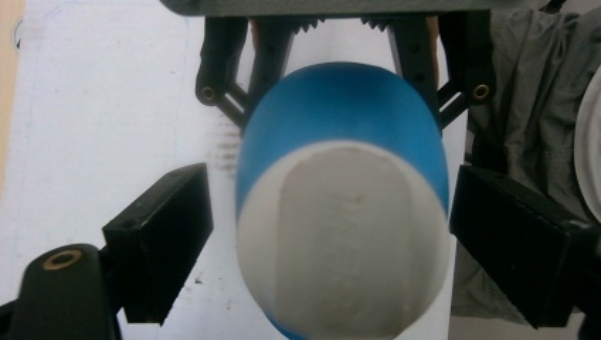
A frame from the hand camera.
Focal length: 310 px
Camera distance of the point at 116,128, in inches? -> 13.5 inches
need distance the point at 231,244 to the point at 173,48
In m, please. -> 0.225 metres
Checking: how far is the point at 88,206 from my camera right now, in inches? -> 13.4 inches
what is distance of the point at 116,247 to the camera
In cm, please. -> 7.7 centimetres
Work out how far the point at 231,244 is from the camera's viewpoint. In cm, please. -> 32.4 centimetres
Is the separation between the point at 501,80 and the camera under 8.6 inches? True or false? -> false
